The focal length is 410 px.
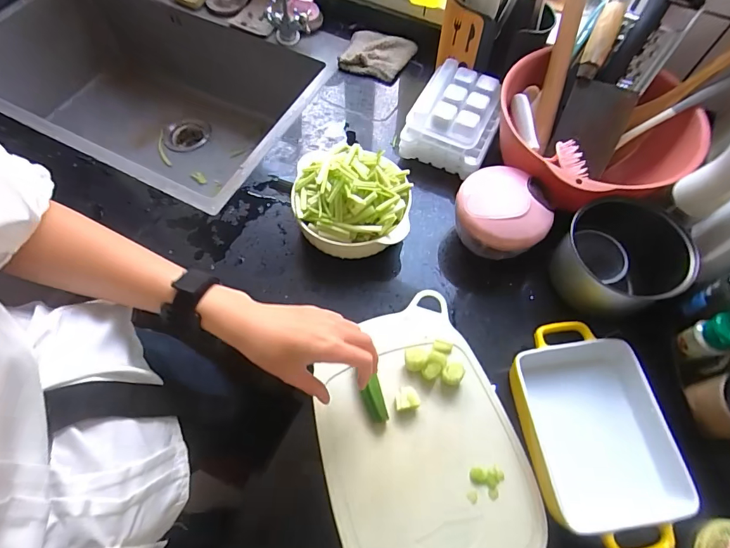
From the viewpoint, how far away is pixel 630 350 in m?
0.481

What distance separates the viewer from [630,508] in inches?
16.32

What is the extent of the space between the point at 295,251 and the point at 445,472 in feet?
1.117

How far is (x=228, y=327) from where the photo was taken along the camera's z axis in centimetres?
36.0

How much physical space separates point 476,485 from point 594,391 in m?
0.172

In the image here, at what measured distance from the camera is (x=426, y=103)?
61.2 centimetres

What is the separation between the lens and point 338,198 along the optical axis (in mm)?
517

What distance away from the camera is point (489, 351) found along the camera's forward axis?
1.696ft

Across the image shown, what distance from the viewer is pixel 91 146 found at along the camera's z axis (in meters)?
0.673

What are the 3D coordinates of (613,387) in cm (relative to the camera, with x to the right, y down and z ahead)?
(28.4, 13.0, 47.5)

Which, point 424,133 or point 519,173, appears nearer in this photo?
point 519,173

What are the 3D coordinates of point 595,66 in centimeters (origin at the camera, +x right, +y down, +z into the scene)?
(31.6, -28.5, 56.3)

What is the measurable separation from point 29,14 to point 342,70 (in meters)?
0.899

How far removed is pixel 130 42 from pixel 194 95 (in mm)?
194

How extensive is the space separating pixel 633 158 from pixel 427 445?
515 millimetres

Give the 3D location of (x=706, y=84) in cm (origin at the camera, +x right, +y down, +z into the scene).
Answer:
(46.1, -25.6, 55.9)

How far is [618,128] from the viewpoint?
0.588m

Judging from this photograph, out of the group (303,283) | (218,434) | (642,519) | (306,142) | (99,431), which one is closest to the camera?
(99,431)

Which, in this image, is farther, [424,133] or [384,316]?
[424,133]

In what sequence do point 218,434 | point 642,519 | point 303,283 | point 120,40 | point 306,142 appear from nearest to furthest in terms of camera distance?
1. point 642,519
2. point 218,434
3. point 303,283
4. point 306,142
5. point 120,40

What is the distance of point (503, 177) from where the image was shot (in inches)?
21.11

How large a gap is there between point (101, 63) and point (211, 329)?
1062 millimetres

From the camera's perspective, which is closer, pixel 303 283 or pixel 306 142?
pixel 303 283
